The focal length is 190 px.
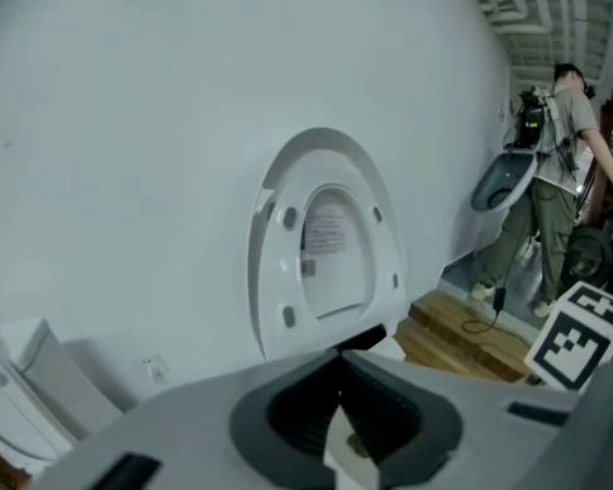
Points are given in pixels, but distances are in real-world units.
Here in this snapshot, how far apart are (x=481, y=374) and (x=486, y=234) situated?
188.8cm

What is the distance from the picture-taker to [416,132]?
1.955 feet

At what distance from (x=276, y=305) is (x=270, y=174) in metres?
0.231

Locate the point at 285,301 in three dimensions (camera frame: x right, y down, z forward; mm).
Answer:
(-39, 100, 333)

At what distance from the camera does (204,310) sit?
1.511 feet

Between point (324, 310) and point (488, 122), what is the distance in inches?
68.12

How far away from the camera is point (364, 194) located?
43.2 cm

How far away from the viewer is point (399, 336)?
0.948 metres

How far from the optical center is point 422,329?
0.974 meters

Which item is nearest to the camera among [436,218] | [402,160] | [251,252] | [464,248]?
[251,252]

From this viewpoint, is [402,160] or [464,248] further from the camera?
[464,248]

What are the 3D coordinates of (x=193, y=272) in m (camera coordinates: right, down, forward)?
(-0.263, 0.061, 0.421)

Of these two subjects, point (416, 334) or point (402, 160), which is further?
point (416, 334)

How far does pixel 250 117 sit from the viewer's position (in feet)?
1.208

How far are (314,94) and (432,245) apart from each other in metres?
0.962

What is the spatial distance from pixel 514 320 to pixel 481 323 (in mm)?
229

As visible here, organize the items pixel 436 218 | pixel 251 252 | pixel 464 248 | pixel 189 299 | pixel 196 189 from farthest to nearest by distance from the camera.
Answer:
pixel 464 248
pixel 436 218
pixel 189 299
pixel 196 189
pixel 251 252

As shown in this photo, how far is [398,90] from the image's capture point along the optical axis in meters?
0.495

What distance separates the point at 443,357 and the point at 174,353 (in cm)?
118.4

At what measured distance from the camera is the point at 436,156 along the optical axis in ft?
2.306

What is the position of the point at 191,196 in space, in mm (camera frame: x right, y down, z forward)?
(-237, -99, 373)

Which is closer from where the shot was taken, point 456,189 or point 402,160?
point 402,160

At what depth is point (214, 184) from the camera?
38.6 centimetres
